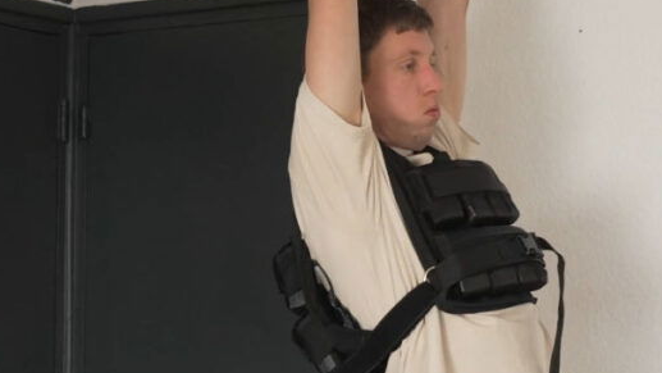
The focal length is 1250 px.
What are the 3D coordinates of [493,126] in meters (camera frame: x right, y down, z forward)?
(0.32, -0.12, 2.46)

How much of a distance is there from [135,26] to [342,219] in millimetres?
1318

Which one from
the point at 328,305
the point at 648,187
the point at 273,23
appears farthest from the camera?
the point at 273,23

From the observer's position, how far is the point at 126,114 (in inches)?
117

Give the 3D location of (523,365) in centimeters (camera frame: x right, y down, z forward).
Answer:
(29, 27, 186)

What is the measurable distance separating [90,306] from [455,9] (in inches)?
49.4

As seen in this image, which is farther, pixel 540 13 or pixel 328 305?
pixel 540 13

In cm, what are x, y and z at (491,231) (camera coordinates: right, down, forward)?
(24, 7, 187)

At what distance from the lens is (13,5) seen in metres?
2.89

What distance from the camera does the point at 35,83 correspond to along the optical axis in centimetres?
296

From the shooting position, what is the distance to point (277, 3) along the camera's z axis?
9.03 feet

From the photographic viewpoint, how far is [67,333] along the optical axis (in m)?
3.04

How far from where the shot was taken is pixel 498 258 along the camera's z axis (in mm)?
1832

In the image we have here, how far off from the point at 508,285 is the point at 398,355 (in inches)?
7.6

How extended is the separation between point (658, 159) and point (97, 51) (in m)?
1.41

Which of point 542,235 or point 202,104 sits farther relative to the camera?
point 202,104

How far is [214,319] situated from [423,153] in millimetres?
987

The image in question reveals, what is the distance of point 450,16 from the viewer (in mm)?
2243

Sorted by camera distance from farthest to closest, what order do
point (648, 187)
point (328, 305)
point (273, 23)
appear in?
point (273, 23)
point (648, 187)
point (328, 305)

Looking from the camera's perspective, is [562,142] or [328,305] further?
[562,142]

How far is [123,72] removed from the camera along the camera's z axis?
2984 millimetres

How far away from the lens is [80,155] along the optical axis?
3041 mm

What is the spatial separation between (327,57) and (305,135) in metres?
0.12
